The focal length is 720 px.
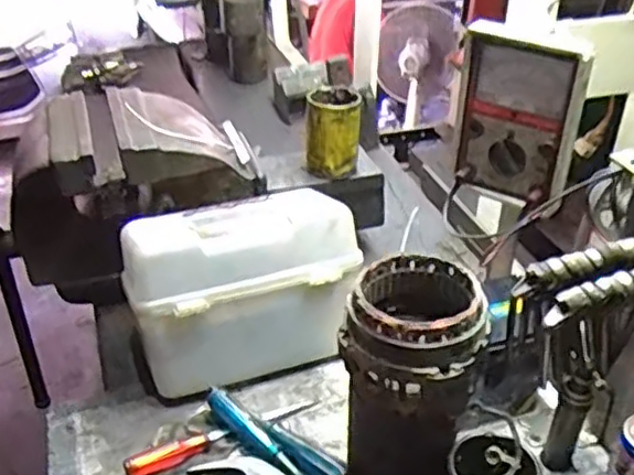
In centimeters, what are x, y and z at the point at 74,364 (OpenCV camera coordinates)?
(-75.9, 39.6, 225.8)

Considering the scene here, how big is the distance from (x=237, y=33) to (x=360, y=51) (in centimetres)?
36.7

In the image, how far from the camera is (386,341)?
623 millimetres

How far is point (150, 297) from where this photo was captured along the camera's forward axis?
2.608 ft

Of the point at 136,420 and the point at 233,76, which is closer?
the point at 136,420

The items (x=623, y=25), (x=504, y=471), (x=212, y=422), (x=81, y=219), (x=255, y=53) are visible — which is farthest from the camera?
(x=255, y=53)

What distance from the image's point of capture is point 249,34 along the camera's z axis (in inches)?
63.90

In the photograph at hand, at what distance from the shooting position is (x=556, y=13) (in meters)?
1.084

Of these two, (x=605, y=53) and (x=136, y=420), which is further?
(x=605, y=53)

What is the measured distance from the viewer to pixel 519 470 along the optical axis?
723mm

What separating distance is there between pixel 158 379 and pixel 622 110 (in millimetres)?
929

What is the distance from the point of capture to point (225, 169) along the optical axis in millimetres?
948

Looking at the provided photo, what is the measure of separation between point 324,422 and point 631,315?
0.359m

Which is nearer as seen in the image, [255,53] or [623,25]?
[623,25]

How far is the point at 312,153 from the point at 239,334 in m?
0.316

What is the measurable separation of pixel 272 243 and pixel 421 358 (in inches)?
10.96

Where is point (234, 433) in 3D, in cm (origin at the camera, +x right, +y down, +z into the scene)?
(-9.1, 21.6, 79.7)

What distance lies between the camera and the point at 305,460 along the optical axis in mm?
759

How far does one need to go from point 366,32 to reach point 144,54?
56.1cm

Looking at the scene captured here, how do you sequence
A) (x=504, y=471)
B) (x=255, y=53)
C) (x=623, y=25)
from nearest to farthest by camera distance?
1. (x=504, y=471)
2. (x=623, y=25)
3. (x=255, y=53)

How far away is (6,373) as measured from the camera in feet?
6.602

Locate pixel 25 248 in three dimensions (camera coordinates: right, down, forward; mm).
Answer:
(-385, 15, 954)

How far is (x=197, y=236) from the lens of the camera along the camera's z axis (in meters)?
0.819
